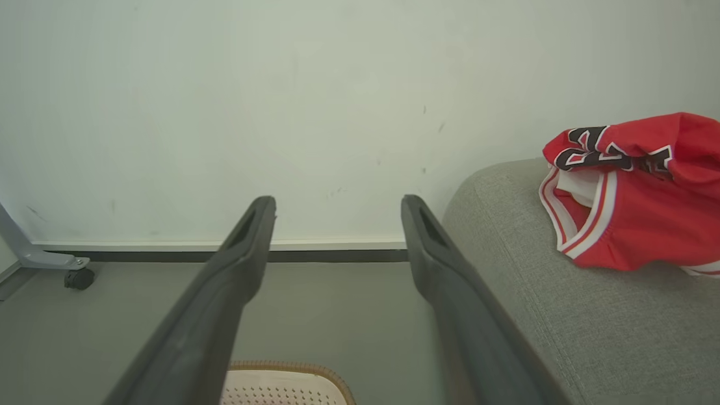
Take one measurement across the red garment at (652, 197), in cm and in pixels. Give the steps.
Real size: about 11.6 cm
Opposite edges: (652, 117), (652, 260)
Size in pixels = 260 - 117 = 143 px
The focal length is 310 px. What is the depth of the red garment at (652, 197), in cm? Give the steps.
Depth = focal length * real size / size in pixels = 310 * 11.6 / 143 = 25.1 cm
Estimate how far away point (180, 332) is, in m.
0.063
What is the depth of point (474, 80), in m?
0.547
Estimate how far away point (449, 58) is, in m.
0.533
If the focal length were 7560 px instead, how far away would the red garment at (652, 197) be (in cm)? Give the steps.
Depth = focal length * real size / size in pixels = 7560 * 11.6 / 143 = 613.3 cm
